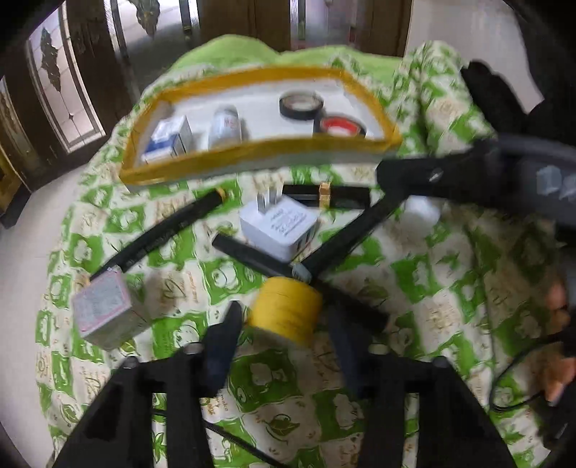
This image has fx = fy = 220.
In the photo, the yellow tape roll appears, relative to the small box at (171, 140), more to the right.
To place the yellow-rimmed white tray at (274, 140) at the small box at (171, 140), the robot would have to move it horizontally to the left in the image.
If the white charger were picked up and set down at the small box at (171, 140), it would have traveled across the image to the left.
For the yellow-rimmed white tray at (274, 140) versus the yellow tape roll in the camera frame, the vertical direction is up.
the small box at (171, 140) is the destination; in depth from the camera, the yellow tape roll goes farther
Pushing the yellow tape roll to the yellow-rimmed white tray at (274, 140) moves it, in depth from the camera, farther
